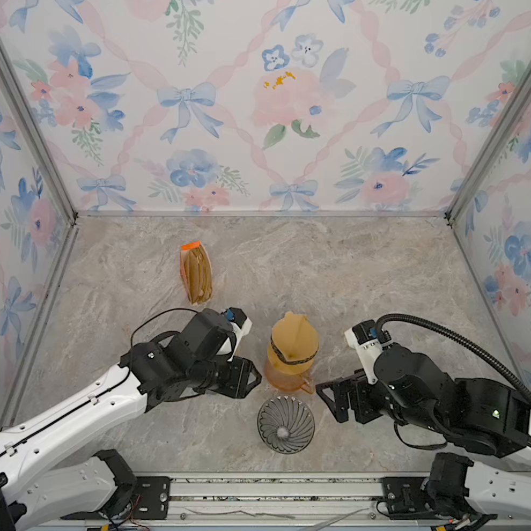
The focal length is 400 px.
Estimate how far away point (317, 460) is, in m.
0.81
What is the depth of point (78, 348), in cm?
96.0
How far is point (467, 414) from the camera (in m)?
0.49
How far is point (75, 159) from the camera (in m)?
1.13
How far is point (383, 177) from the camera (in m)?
1.19
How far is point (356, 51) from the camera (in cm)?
91.4
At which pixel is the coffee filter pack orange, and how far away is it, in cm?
(194, 264), 101.6 cm
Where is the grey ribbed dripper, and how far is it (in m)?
(285, 425), 0.825 m
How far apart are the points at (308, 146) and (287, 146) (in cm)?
5.8
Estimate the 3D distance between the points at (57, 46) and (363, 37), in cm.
68.2
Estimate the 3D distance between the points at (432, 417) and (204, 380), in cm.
32.5
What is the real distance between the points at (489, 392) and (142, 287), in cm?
81.2
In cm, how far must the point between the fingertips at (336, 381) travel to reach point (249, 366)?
16.1
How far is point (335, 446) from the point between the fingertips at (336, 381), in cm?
20.1
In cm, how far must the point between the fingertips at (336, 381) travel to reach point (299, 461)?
21.5
